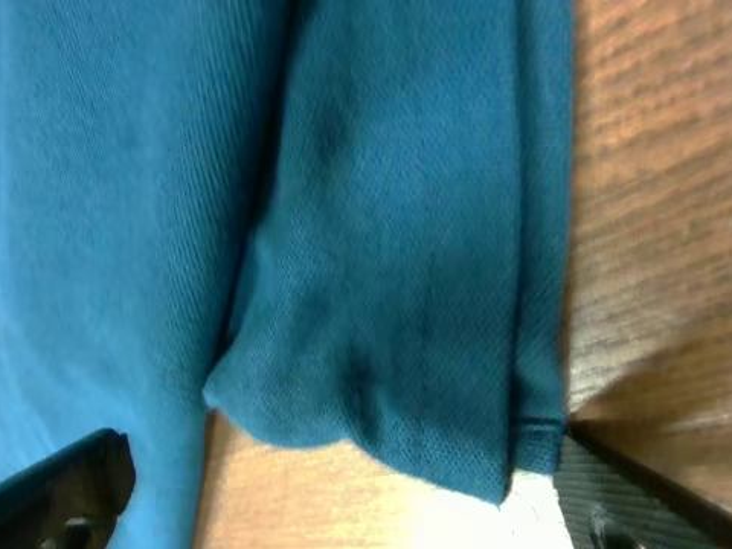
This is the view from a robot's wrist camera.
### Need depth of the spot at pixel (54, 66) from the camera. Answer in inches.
The depth is 5 inches.

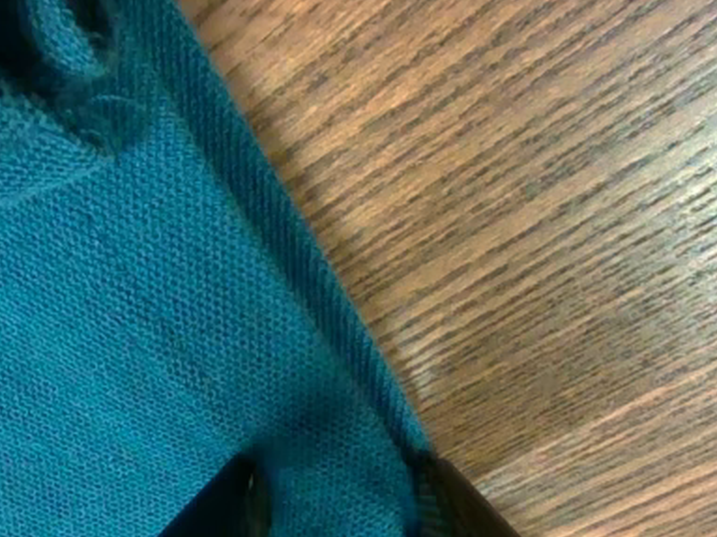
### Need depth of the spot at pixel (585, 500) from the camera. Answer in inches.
The depth is 4 inches.

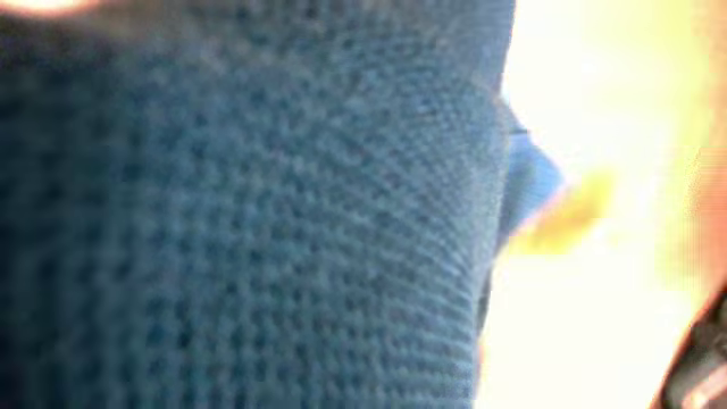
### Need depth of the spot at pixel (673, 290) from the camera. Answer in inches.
The depth is 17 inches.

